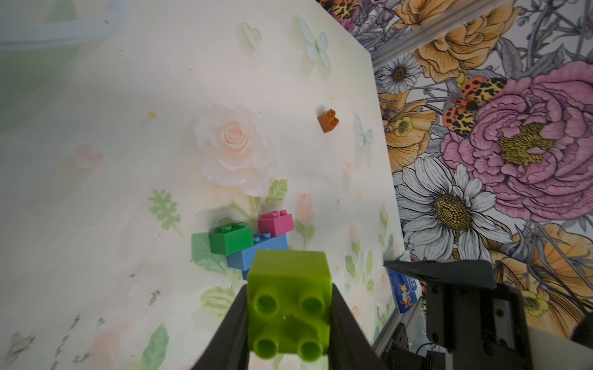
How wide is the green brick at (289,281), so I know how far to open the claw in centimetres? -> The span of the green brick at (289,281) from edge to edge is 2.9 cm.
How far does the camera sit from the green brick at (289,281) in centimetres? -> From where the picture was taken, the green brick at (289,281) is about 7.1 cm away.
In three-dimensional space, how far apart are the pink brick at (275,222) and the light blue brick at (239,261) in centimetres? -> The 3D distance between the pink brick at (275,222) and the light blue brick at (239,261) comes to 5.6 cm.
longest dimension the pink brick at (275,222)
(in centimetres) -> The length of the pink brick at (275,222) is about 4.3 cm.
